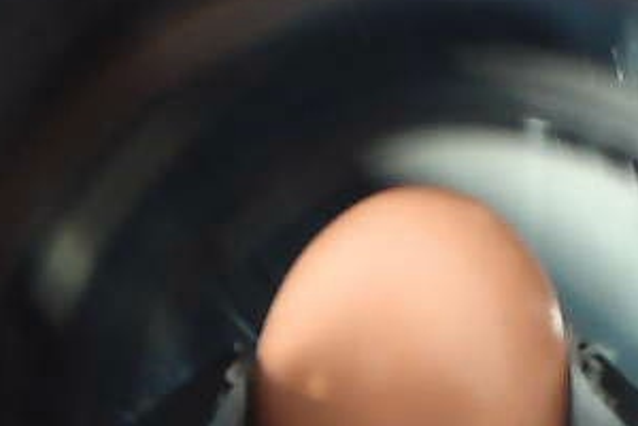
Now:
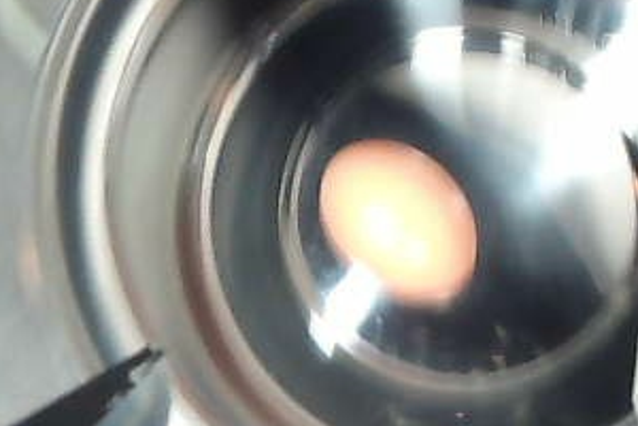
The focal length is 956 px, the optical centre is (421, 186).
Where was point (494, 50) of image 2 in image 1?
[521, 126]
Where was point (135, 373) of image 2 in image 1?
on the gripper
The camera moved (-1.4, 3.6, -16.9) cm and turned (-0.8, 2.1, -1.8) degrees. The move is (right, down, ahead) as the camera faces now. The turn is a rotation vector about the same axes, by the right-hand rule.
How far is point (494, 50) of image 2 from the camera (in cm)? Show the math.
In image 1: (521, 126)
Lens distortion: small
Without the rotation = (521, 126) rotated by (0.8, -2.1, 1.8) degrees = (488, 115)
Parallax in y = 115 − 50 = 65 px
Pixels from centre = 115 − 186 = -71 px
Depth = (focal length × move down − pixels from centre × move ahead) ÷ parallax = (956 × 3.6 − (-71) × (-16.9)) ÷ 65 = (3441.6 − 1199.9) ÷ 65 = 2241.7 ÷ 65 = 34.5 cm
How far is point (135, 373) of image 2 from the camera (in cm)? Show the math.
In image 1: it moves with the camera, so can't triangulate
Depth ≈ 10.2 cm
